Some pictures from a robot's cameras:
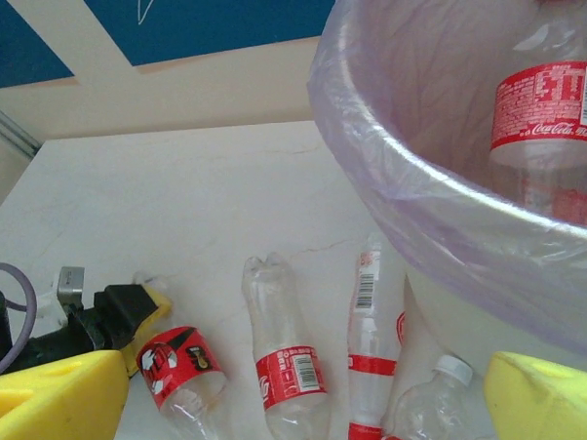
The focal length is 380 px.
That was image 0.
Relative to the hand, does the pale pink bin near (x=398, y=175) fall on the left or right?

Right.

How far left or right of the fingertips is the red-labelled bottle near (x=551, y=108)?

5.5 inches to the right.

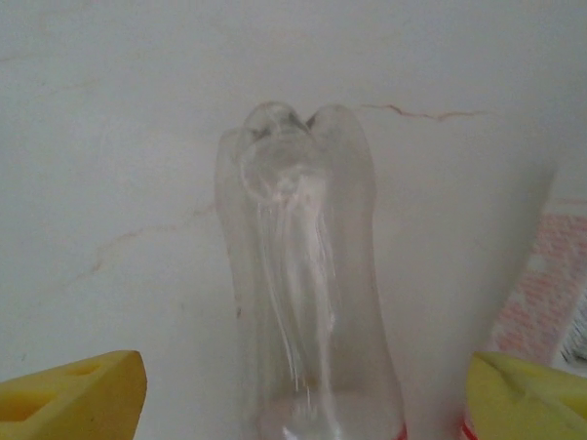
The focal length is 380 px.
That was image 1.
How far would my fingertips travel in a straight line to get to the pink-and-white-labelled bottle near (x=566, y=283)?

Approx. 4.2 inches.

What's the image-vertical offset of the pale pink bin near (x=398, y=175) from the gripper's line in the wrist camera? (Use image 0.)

1.2 inches up.

